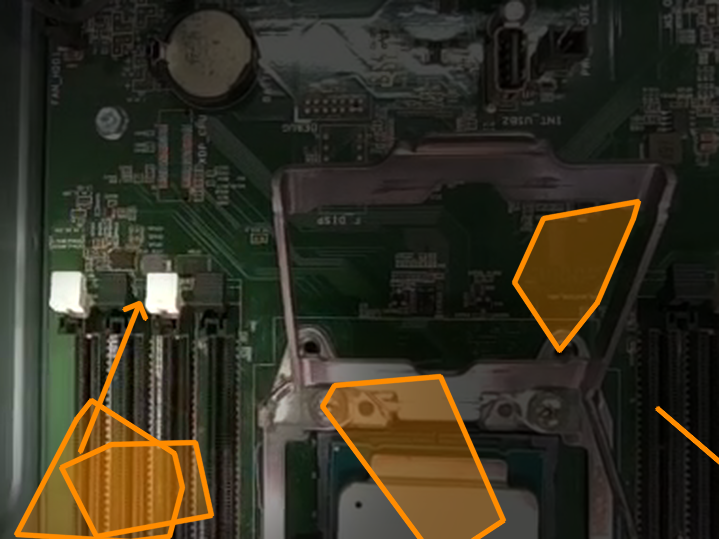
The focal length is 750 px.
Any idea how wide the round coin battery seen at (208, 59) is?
24 mm.

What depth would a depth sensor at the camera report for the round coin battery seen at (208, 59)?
166 mm.

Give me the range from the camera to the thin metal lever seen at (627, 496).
158 mm.

